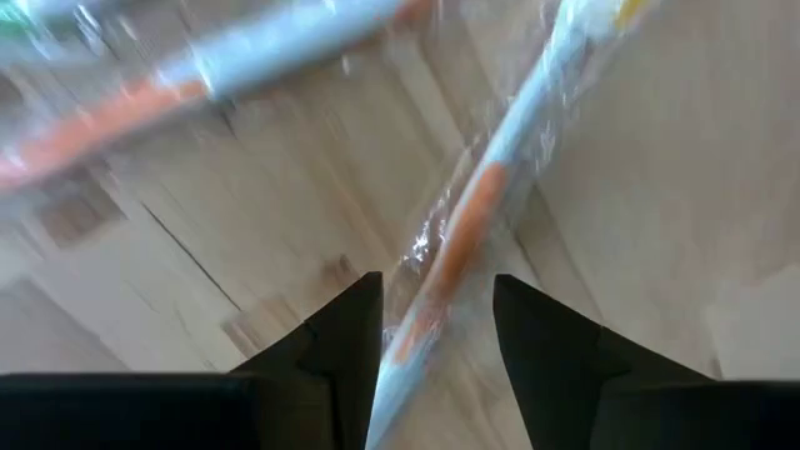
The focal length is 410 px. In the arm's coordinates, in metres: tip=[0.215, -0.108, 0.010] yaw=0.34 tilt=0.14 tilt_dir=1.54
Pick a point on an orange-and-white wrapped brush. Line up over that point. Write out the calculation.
Orange-and-white wrapped brush: pixel (463, 238)
Spot straight below the gripper: (434, 284)
Gap right in the picture: about 0.008 m
Gap up in the picture: about 0.014 m
Picture right, in the arm's axes = (cos(yaw), sin(yaw)) = (cos(0.34), sin(0.34)) = (0.943, 0.333)
Picture up, in the arm's axes = (-sin(yaw), cos(yaw)) = (-0.333, 0.943)
Move = gap right * picture right + gap up * picture up = 0.008 * (0.943, 0.333) + 0.014 * (-0.333, 0.943) = (0.003, 0.016) m
Target = tip + move = (0.215, -0.108) + (0.003, 0.016) = (0.218, -0.092) m
Distance to move = sqrt(0.003^2 + 0.016^2) = 0.016 m
Lined up before the move (within 0.02 m)? 0.016 < 0.02, so yes
